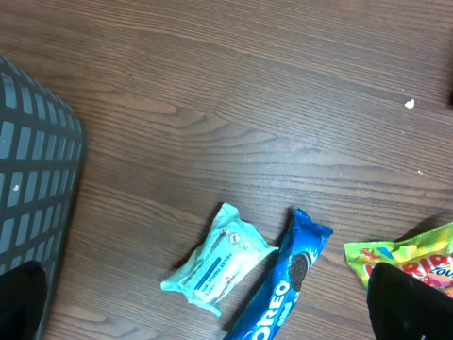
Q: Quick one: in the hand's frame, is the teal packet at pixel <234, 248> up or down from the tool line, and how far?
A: The gripper's vertical error to the teal packet at pixel <234, 248>, expressed in its own frame, is 166 mm down.
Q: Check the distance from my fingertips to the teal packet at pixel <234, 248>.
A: About 270 mm from the teal packet at pixel <234, 248>.
